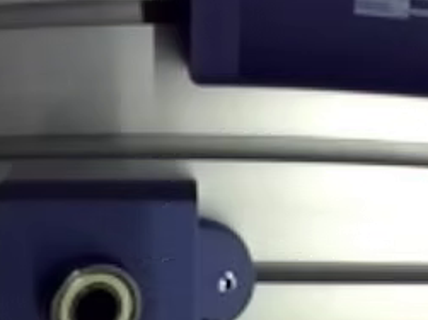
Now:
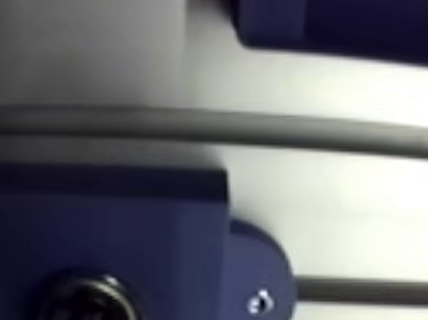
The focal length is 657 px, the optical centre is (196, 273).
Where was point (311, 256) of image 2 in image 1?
[264, 244]
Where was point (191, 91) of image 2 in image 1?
[162, 119]
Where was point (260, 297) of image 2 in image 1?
[226, 278]
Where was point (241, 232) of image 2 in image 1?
[208, 227]
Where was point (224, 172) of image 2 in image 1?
[193, 181]
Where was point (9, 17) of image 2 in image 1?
[23, 68]
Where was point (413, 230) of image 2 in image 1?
[342, 220]
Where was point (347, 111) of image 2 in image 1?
[282, 129]
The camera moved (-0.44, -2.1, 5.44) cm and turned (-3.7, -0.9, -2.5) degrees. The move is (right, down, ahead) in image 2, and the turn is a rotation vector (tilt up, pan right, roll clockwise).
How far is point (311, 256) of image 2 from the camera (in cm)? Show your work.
Match in image 1: (264, 244)
Lens distortion: small
With the camera's turn undone = (264, 244) rotated by (3.7, 0.9, 2.5) degrees = (277, 204)
Disparity in y = 204 - 256 = -52 px
Pixels from centre = 204 - 273 = -69 px
Depth = (focal length × move down - pixels from centre × move ahead) / disparity = (657 × (-2.1) - (-69) × 5.44) / (-52) = (-1379.7 - (-375.36)) / (-52) = -1004.34 / (-52) = 19.3 cm
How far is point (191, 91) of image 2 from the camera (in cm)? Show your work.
Match in image 1: (162, 119)
Lens distortion: too large to triangulate
Estimated depth ≈ 17.3 cm
